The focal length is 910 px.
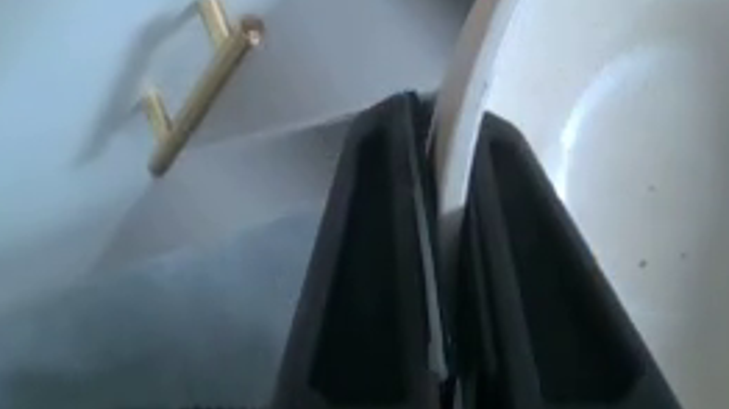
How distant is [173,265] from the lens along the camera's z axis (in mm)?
1014

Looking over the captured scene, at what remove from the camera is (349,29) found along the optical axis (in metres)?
0.688

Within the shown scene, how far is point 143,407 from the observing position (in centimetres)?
94.4

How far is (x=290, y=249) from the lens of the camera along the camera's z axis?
43.08 inches

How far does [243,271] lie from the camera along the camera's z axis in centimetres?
105.0

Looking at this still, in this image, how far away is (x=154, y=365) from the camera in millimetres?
965

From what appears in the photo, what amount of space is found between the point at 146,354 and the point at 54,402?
0.340ft

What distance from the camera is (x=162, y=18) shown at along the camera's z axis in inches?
12.98

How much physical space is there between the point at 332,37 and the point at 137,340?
1.472ft

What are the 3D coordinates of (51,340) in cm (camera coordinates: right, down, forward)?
(-31.8, 13.7, 92.2)

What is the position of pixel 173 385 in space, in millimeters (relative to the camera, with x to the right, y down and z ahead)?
(-203, 191, 968)

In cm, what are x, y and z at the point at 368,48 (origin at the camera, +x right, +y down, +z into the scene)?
(0.2, -11.9, 69.0)

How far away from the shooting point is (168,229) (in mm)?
865

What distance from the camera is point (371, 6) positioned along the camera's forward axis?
0.705 metres
